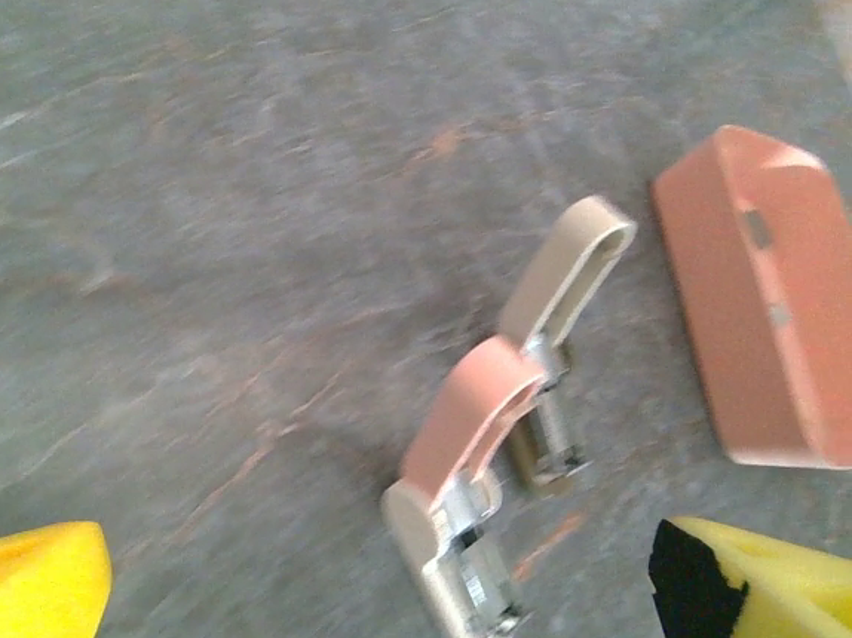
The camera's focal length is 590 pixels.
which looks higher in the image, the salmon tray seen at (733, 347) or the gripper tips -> the salmon tray seen at (733, 347)
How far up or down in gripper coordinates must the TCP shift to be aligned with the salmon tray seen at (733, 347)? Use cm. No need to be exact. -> down: 6
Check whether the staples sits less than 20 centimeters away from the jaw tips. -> no
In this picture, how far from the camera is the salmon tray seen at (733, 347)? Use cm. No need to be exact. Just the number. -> 29
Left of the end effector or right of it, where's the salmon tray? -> right
